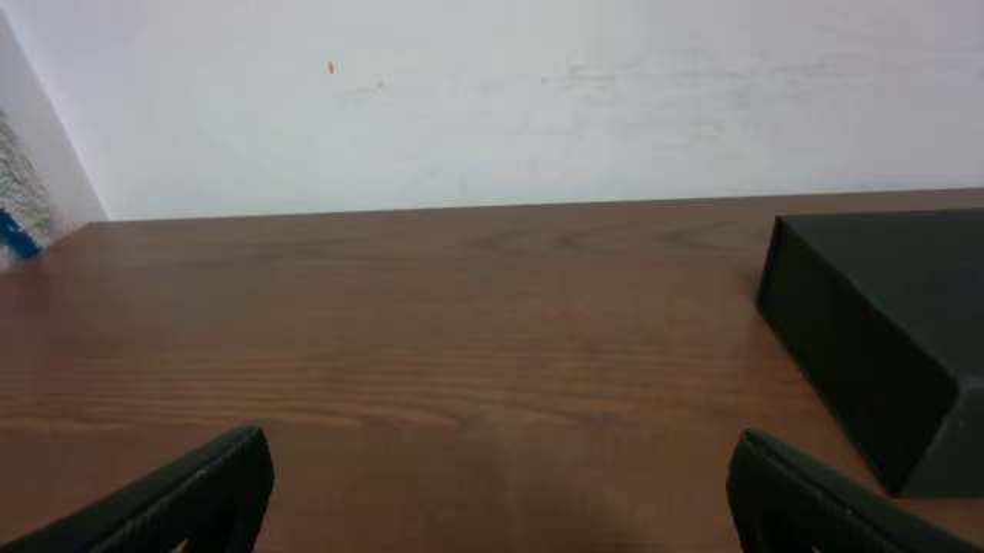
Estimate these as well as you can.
How much farther forward along the tool axis is the dark box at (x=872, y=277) than the fingertips in centimetres?
roughly 19.3 cm
How far laterally do the gripper fingers have to travel to be aligned with the dark box in centimetres?
22.3 cm right
